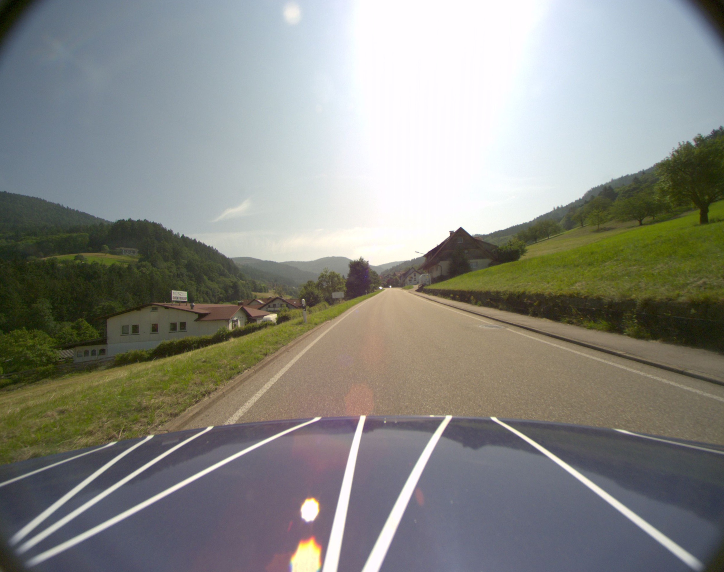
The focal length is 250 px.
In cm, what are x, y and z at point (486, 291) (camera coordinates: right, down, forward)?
(727, 15, 1503)

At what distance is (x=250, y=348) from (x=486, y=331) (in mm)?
7315

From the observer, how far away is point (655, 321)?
18.6ft

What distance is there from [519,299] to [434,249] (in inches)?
1843

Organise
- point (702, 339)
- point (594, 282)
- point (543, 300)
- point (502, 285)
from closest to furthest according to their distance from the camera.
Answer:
point (702, 339), point (594, 282), point (543, 300), point (502, 285)

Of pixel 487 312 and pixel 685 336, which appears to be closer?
pixel 685 336

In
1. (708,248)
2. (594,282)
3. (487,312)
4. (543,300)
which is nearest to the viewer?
(708,248)

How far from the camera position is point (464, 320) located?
11240 mm

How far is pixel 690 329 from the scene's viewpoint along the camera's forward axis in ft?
16.6

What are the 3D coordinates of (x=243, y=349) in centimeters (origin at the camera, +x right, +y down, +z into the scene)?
(-309, 156, 656)

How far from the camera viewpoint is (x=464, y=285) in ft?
69.2

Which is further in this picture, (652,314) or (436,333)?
(436,333)

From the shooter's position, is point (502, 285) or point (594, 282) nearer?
point (594, 282)

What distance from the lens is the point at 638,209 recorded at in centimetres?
6677

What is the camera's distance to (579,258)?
36.6ft

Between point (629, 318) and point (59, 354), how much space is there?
2362 inches

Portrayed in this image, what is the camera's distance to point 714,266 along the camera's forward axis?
564 centimetres

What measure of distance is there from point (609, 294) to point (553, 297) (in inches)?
78.8

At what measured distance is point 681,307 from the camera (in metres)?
5.24

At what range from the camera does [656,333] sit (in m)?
5.68

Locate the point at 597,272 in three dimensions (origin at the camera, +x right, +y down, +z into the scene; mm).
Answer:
(8011, -571, 8706)

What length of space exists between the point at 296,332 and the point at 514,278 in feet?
39.3

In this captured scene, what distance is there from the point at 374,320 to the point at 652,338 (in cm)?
902
